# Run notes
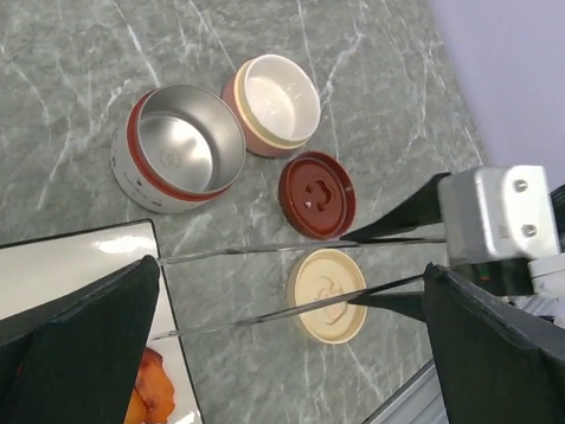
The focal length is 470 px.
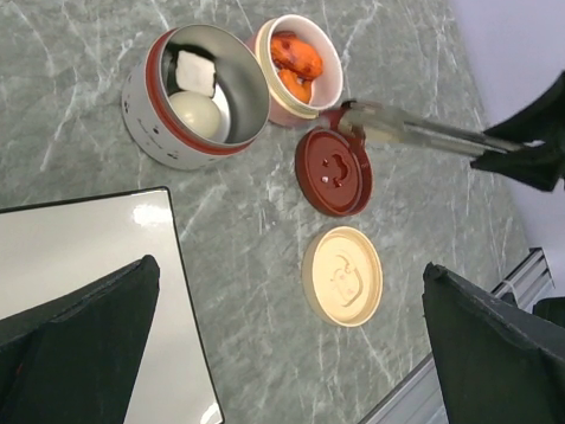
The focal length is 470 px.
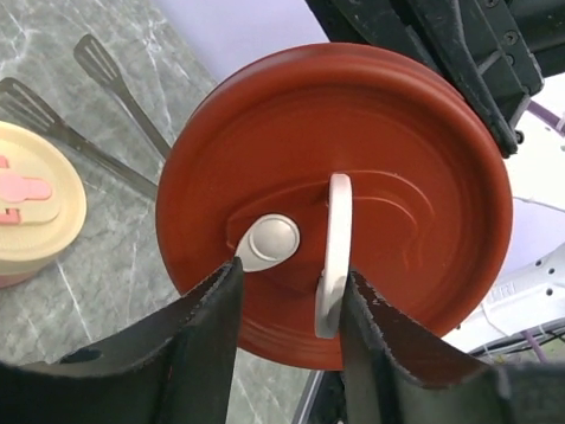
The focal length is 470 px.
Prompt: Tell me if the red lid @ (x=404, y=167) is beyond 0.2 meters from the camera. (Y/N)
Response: N.

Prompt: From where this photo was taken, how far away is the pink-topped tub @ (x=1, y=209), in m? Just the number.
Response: 0.335

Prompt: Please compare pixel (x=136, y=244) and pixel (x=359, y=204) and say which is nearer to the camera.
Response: pixel (x=359, y=204)

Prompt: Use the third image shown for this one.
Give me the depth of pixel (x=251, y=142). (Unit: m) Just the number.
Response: 0.135

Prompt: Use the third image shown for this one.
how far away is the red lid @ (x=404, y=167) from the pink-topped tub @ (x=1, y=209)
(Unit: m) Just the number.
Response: 0.306

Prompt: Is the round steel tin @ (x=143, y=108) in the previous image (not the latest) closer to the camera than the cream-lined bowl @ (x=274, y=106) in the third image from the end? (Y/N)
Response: Y.

